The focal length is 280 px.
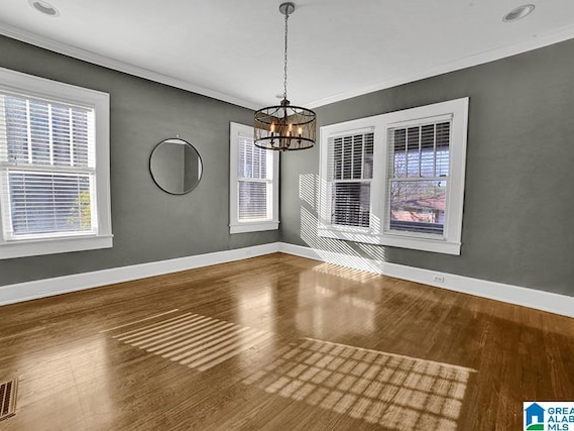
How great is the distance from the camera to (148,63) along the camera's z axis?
3540 mm

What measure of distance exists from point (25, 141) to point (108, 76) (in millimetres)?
1273

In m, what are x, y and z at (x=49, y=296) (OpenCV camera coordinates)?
(-2.76, 0.94, 3.11)

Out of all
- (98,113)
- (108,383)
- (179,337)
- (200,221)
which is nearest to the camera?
(108,383)

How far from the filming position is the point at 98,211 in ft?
11.3

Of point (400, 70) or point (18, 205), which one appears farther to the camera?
point (400, 70)

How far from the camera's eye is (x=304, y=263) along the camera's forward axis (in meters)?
4.98

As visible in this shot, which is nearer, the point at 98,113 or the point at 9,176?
the point at 9,176

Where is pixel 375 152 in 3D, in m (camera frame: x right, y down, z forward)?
(1.37, -0.97, 4.34)

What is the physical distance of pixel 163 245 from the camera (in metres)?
4.12

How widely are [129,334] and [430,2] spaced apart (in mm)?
3912

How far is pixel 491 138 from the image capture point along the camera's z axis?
3390mm

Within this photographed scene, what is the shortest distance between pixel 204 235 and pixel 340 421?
3.61m

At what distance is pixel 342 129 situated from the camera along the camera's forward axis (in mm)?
4749

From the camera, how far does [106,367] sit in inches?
74.9

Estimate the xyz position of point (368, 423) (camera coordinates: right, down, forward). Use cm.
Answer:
(44, 113, 152)

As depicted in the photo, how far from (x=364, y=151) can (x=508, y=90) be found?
1.85 metres

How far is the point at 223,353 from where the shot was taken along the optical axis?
213 cm

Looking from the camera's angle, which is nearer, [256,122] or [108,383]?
[108,383]

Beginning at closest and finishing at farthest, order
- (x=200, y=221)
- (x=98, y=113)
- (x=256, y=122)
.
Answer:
(x=256, y=122)
(x=98, y=113)
(x=200, y=221)

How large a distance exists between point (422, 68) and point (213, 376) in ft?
14.0

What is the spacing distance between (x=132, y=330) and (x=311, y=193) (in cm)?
370

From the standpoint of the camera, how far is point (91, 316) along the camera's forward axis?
2660 mm
